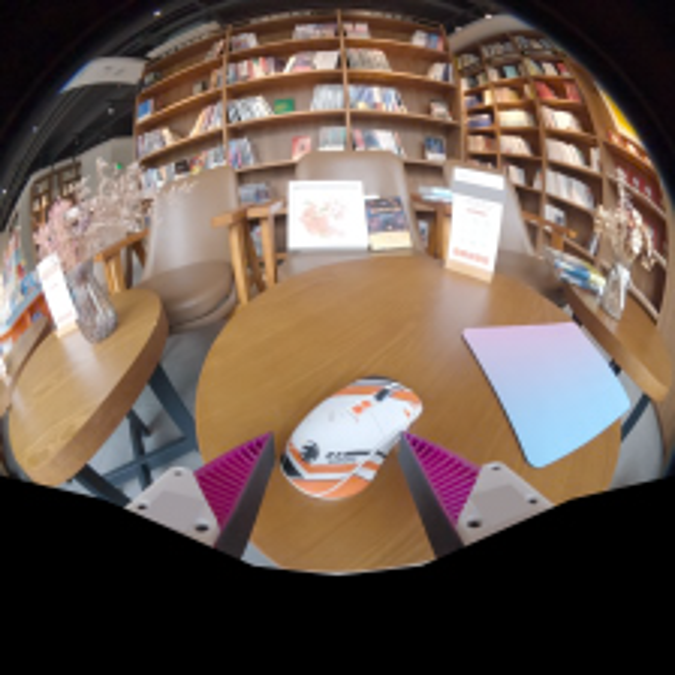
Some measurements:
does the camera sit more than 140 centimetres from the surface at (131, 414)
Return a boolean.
false
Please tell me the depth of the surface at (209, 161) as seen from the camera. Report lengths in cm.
roughly 141.7 centimetres
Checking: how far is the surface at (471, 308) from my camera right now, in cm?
roughly 36.8 centimetres
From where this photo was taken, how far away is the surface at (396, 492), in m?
roughly 0.165 metres
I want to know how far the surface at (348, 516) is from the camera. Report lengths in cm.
roughly 15.2 centimetres
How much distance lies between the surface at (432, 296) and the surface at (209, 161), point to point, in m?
roughly 1.914 metres
